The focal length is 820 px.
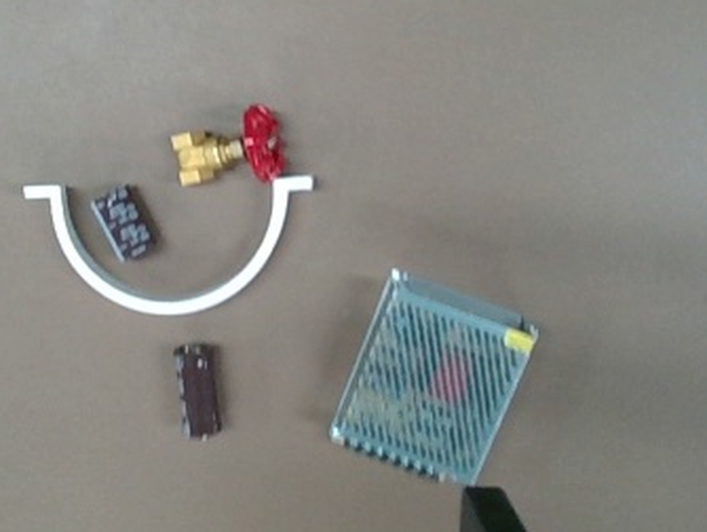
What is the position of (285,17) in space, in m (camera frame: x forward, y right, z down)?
(0.549, -0.046, -0.170)

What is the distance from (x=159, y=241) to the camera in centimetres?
57.2

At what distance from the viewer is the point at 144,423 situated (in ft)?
1.951

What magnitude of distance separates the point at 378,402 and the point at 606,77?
0.270 m

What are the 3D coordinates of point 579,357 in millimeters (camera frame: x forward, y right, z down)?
(602, 158, 64)

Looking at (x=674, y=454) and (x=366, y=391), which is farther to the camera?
(x=674, y=454)

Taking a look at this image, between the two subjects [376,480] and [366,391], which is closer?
[366,391]

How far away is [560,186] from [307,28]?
0.675ft

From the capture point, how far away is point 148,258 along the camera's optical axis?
0.574m

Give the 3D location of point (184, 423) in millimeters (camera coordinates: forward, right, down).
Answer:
(581, -121, 112)

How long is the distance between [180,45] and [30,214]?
161 millimetres

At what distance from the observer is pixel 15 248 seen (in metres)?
0.568

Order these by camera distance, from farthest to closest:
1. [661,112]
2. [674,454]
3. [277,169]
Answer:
[674,454], [661,112], [277,169]

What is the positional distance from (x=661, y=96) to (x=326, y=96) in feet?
0.748

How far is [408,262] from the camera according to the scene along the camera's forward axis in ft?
1.914

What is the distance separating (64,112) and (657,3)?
41.2 cm

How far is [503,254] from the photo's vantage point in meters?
0.586

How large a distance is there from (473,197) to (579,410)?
17.2 cm

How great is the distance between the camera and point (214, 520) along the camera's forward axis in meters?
0.610

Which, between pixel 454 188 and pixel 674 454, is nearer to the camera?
pixel 454 188

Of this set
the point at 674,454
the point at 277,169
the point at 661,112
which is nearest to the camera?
the point at 277,169

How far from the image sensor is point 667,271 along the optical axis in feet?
1.948

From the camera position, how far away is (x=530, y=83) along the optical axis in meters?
0.566
